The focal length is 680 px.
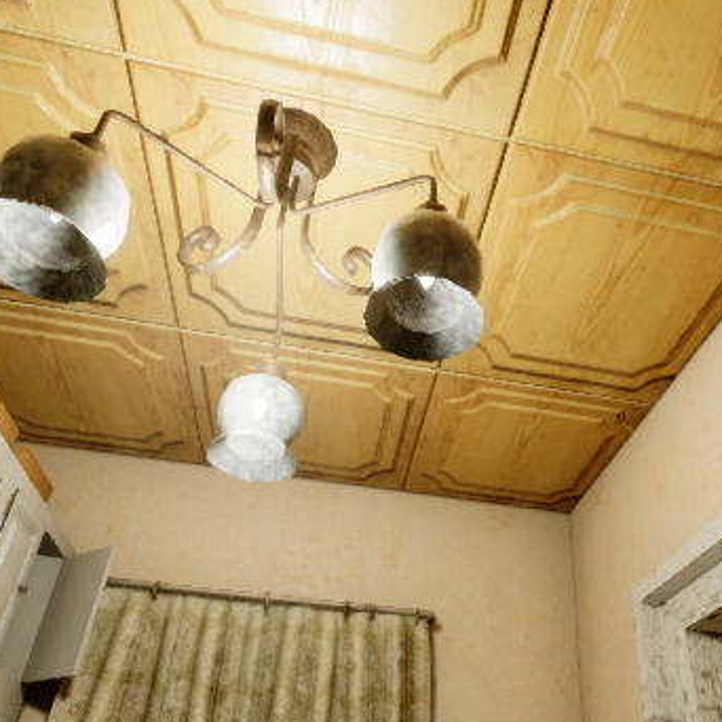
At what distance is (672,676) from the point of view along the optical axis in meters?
1.75

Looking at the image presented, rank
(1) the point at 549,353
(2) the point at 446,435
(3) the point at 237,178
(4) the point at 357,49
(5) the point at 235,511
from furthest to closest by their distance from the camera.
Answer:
(5) the point at 235,511 > (2) the point at 446,435 > (1) the point at 549,353 > (3) the point at 237,178 > (4) the point at 357,49

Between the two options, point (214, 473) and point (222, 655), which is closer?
point (222, 655)

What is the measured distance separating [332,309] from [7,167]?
106 centimetres

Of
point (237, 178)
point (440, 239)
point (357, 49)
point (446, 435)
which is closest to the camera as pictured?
point (440, 239)

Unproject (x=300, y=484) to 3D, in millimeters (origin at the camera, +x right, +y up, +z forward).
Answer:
(-246, -538, 2876)

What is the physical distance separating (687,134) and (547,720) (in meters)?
2.01

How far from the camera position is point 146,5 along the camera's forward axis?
60.6 inches

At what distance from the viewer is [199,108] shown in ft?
5.53

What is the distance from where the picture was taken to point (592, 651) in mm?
2359

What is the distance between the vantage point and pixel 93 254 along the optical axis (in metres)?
1.20

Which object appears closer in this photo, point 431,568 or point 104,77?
point 104,77

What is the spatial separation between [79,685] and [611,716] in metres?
1.80

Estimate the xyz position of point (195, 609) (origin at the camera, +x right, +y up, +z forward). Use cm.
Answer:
(-59, -89, 239)

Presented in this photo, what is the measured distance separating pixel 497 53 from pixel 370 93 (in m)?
0.28

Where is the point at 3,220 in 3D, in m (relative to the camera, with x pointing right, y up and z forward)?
(-0.56, 0.21, 1.23)

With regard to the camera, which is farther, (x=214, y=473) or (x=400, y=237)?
(x=214, y=473)

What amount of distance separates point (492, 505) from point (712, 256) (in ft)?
4.88

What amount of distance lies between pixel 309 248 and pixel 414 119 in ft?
1.25

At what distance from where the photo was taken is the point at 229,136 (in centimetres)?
173

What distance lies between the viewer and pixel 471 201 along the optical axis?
1760mm

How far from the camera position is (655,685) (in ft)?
5.82

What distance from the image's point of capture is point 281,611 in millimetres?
2430
